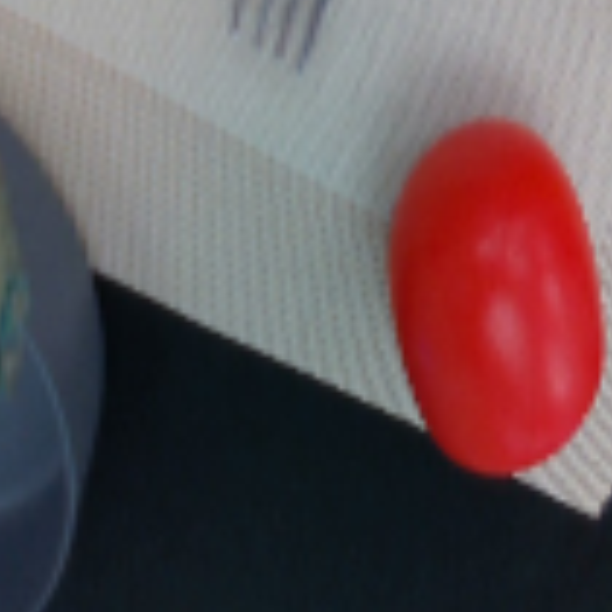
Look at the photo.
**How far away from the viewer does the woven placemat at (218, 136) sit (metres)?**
0.189 m.

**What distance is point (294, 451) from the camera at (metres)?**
0.236 m.

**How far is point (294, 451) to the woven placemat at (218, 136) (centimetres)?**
8.6 cm.

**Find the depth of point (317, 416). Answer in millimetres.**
230 mm.

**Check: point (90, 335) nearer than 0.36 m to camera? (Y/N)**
Y.

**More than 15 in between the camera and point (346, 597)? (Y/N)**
N.

